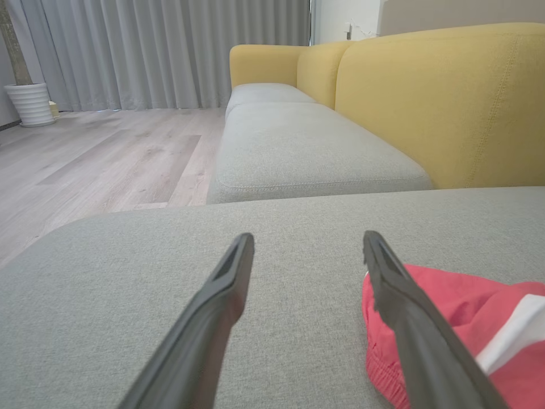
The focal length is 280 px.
- the surface at [46, 177] camera depth: 1.63 m
- the surface at [175, 80] camera depth: 3.48 m
- the surface at [168, 120] camera depth: 2.96 m
- the surface at [468, 336] camera depth: 0.16 m
- the surface at [368, 307] camera depth: 0.22 m
- the surface at [75, 33] camera depth: 3.21 m
- the surface at [43, 108] depth: 2.82 m
